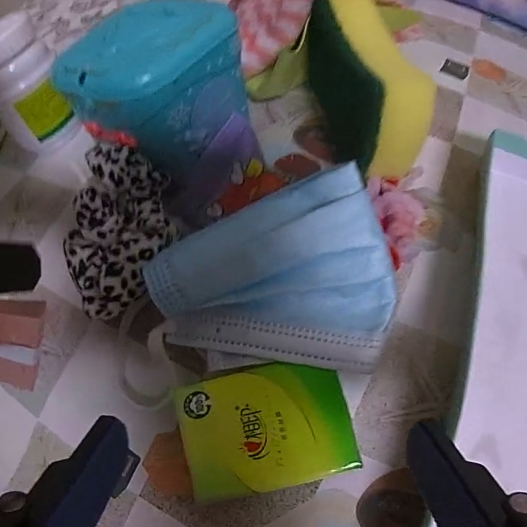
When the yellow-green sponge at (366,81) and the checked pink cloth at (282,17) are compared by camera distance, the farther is the checked pink cloth.
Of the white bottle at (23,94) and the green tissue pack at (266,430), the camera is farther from the white bottle.
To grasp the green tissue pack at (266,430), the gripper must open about 63 millimeters.
